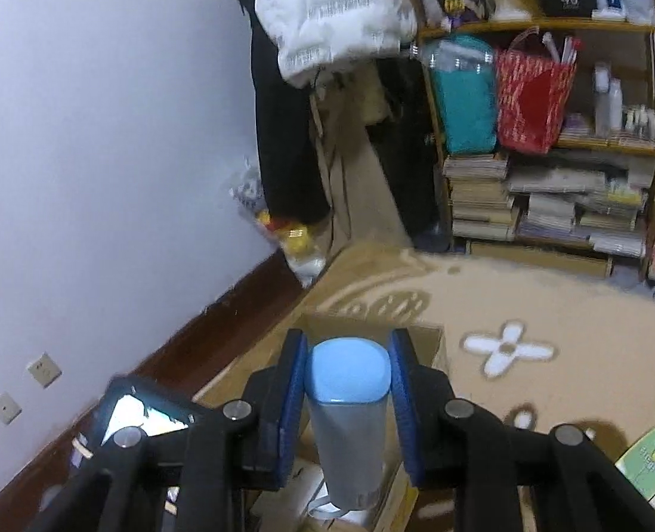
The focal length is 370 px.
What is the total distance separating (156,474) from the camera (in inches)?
2.55

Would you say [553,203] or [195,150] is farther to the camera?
[195,150]

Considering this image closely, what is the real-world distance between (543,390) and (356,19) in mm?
747

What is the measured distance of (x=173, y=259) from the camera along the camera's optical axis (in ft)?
3.673

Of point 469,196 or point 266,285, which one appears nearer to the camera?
point 469,196

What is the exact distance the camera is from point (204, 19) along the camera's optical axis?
37.60 inches

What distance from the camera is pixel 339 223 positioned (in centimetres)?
120.2

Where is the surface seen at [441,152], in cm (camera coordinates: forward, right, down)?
(101.3, 33.5, -33.4)

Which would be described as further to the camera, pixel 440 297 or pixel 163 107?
pixel 163 107

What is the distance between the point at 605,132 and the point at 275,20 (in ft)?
2.991

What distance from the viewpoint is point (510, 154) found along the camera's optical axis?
969mm

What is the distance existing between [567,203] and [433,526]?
97.7cm

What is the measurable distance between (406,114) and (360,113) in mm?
185

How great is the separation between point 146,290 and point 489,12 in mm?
1312

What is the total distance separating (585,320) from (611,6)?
0.809 m

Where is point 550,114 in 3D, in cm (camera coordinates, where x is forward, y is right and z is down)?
(72.4, 54.4, -36.5)

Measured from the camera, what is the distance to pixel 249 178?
1153mm

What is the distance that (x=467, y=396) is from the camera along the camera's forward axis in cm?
34.4

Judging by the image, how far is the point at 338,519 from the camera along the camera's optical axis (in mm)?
276

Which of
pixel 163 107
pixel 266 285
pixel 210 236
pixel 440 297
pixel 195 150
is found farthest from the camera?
pixel 266 285

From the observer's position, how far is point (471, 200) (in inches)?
41.34

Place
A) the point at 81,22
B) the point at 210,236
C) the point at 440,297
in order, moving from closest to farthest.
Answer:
the point at 440,297 < the point at 81,22 < the point at 210,236

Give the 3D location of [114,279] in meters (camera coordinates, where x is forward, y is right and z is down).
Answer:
(0.985, -0.646, 0.049)
